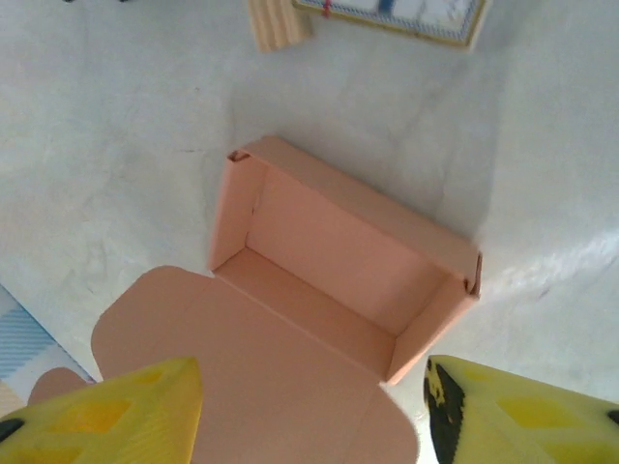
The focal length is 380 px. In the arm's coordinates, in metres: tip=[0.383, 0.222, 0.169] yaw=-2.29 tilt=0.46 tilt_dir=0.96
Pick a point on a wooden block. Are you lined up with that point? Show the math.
Wooden block: pixel (278, 24)
Spot straight below the gripper: (431, 173)
Offset right in the picture ≈ -0.085 m
Offset up in the picture ≈ 0.076 m
Picture right, in the arm's axes = (cos(yaw), sin(yaw)) = (cos(-2.29), sin(-2.29)) = (-0.659, -0.752)
Picture up, in the arm's axes = (-sin(yaw), cos(yaw)) = (0.752, -0.659)
Move = offset right × picture right + offset up × picture up = -0.085 × (-0.659, -0.752) + 0.076 × (0.752, -0.659) = (0.113, 0.014) m
Target = tip + move = (0.383, 0.222) + (0.113, 0.014) = (0.496, 0.236) m
Length of the move = √(0.113² + 0.014²) = 0.114 m
Lined up (within 0.02 m)? 0.114 ≥ 0.02, so no
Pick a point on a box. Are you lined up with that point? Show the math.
Box: pixel (336, 284)
Spot straight below the gripper: (431, 173)
Offset right in the picture ≈ -0.056 m
Offset up in the picture ≈ -0.096 m
Picture right, in the arm's axes = (cos(yaw), sin(yaw)) = (cos(-2.29), sin(-2.29)) = (-0.659, -0.752)
Picture up, in the arm's axes = (-sin(yaw), cos(yaw)) = (0.752, -0.659)
Move = offset right × picture right + offset up × picture up = -0.056 × (-0.659, -0.752) + (-0.096) × (0.752, -0.659) = (-0.035, 0.105) m
Target = tip + move = (0.383, 0.222) + (-0.035, 0.105) = (0.348, 0.327) m
Length of the move = √((-0.035)² + 0.105²) = 0.111 m
Lined up (within 0.02 m)? 0.111 ≥ 0.02, so no
